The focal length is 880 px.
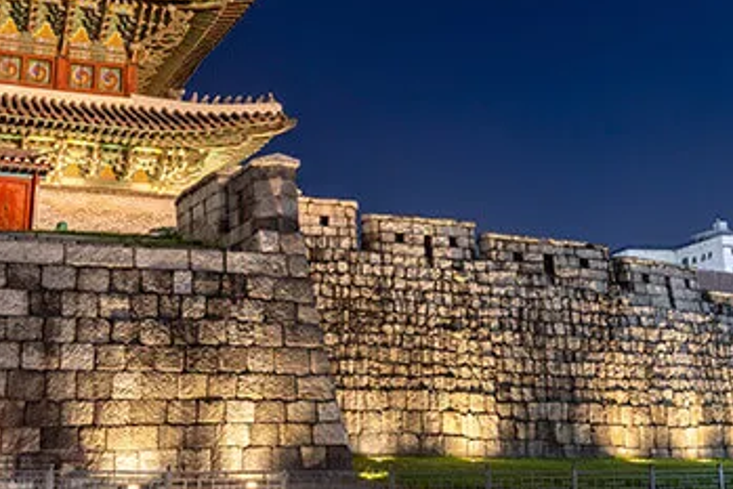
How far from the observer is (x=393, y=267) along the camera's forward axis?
825 inches

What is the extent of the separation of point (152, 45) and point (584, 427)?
19127mm

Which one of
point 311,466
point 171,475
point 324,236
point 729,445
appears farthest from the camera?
point 729,445

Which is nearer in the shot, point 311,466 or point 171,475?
point 171,475

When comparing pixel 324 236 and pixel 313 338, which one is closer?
pixel 313 338

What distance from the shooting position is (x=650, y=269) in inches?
963

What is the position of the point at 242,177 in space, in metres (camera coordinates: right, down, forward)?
(-2.54, -1.38, 17.69)

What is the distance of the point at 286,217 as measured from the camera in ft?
55.6

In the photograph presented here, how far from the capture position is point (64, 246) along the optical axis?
49.1 ft

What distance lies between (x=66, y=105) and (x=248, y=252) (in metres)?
13.9

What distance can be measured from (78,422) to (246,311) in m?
3.40

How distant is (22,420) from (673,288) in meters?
17.9

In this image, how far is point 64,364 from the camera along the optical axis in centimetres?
1411

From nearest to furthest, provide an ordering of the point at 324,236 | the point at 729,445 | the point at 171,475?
the point at 171,475 < the point at 324,236 < the point at 729,445

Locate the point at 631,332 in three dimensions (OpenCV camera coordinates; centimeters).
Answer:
(679, 222, 2338)

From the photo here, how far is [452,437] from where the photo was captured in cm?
2032

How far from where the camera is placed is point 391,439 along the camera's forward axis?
1976 cm

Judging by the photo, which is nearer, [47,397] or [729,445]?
[47,397]

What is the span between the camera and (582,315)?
22835 millimetres

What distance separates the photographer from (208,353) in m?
15.0

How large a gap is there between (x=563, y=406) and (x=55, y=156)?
17.9 m

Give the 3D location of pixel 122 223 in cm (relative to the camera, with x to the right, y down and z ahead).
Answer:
(-826, -72, 2926)

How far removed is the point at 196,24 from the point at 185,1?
63.8 inches
